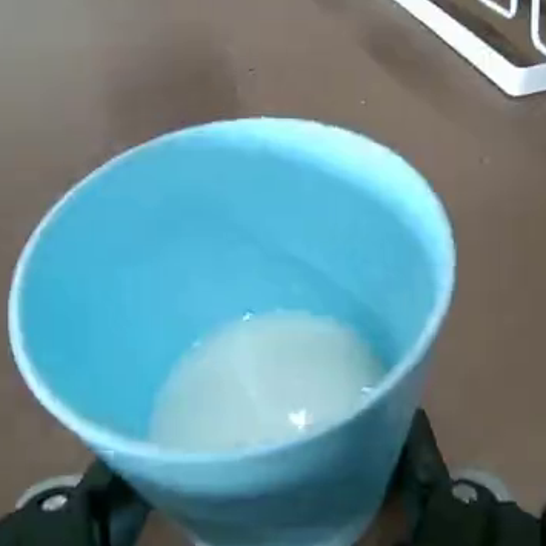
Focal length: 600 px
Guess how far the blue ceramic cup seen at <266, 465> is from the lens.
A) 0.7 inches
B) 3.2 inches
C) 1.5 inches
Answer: B) 3.2 inches
